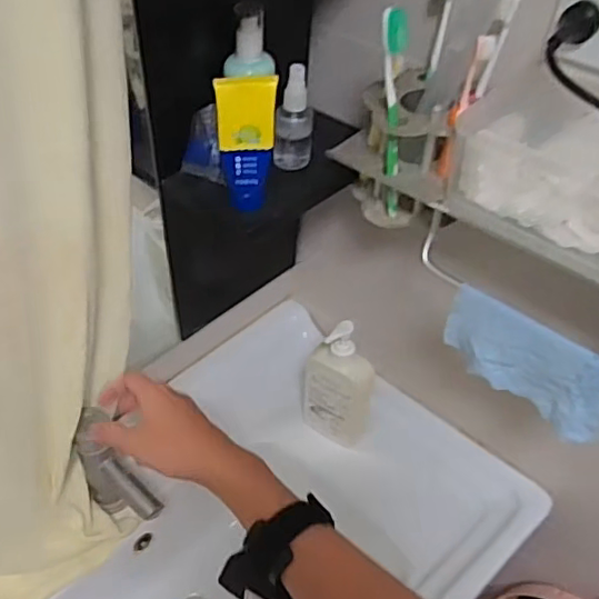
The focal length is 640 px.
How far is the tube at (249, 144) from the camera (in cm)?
58.0
